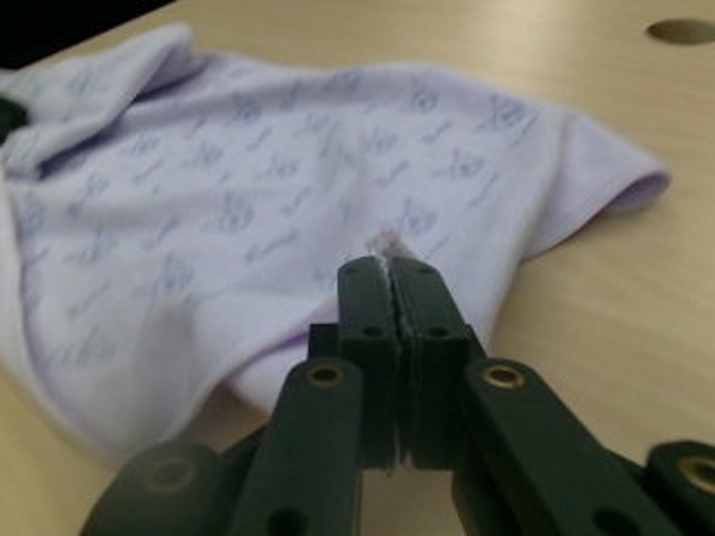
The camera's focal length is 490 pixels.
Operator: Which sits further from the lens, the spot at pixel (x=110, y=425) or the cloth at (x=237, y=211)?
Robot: The cloth at (x=237, y=211)
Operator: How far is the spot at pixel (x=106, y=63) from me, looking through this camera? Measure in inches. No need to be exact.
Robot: 14 inches
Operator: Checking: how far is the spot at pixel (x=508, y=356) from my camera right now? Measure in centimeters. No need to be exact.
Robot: 20 centimeters
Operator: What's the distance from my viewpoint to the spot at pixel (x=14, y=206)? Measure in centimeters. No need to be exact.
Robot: 30 centimeters
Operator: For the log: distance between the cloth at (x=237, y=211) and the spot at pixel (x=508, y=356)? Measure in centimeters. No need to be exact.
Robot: 16 centimeters
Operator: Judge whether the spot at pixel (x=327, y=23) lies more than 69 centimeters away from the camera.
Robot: No
